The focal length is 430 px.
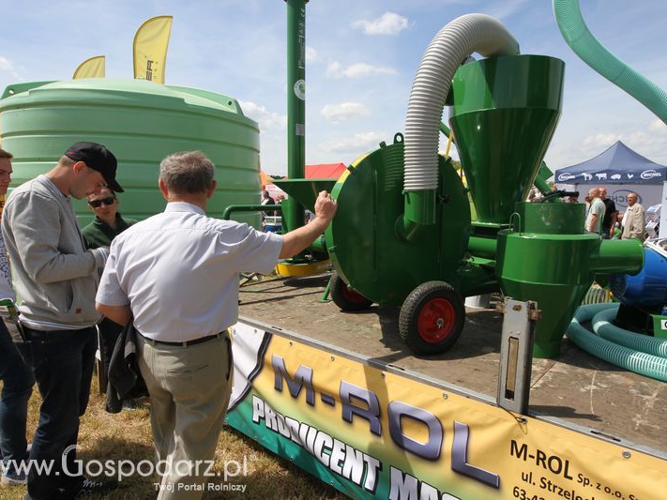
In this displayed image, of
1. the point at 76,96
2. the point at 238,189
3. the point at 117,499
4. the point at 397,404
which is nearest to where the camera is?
the point at 397,404

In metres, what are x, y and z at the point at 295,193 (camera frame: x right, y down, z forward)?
(-0.29, -0.43, 3.30)

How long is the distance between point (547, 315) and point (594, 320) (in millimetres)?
938

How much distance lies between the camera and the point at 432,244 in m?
3.01

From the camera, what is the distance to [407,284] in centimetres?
300

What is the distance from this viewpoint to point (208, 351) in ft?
5.98

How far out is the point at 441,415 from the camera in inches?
77.8

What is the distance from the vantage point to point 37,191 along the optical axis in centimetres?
199

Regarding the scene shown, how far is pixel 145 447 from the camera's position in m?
3.07

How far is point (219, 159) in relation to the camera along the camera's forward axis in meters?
4.77

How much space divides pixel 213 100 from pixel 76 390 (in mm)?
3981

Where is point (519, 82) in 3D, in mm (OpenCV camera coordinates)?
(1255, -1133, 2848)

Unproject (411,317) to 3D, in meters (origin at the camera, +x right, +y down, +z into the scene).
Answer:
(0.45, 0.39, 2.48)

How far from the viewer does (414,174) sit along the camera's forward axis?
2.59 meters

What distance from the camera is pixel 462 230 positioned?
10.2ft

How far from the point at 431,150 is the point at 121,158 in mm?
3095

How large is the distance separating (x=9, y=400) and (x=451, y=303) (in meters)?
2.61

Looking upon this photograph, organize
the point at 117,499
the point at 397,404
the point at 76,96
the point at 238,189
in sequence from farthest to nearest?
the point at 238,189 → the point at 76,96 → the point at 117,499 → the point at 397,404

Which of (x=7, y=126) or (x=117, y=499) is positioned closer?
(x=117, y=499)

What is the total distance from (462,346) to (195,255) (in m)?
1.81

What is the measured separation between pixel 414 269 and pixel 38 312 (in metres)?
2.17

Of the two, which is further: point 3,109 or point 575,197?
point 3,109

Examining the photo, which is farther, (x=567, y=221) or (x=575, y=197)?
(x=575, y=197)
